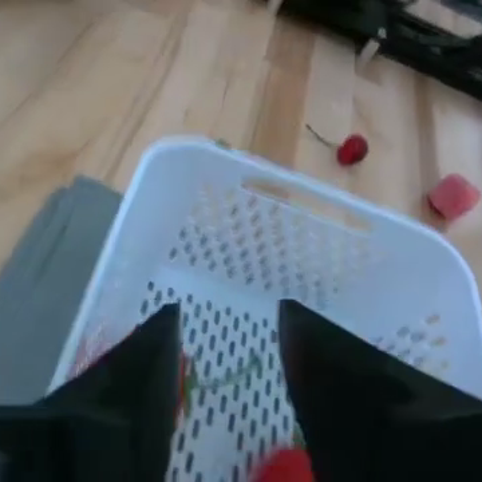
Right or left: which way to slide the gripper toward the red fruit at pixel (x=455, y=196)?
right

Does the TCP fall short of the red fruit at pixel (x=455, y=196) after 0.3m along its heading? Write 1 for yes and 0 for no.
0

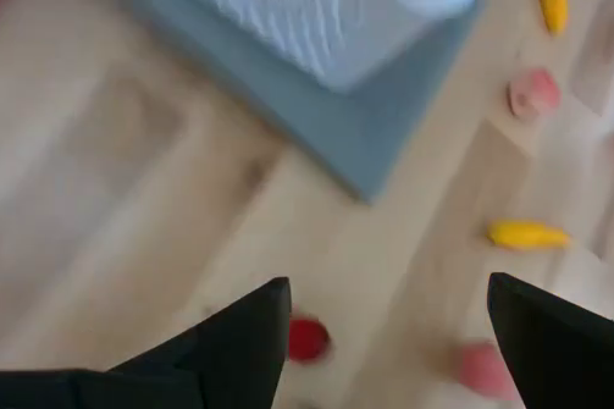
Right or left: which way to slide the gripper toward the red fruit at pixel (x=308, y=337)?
left

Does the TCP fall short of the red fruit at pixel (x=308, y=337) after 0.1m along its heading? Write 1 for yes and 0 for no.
0

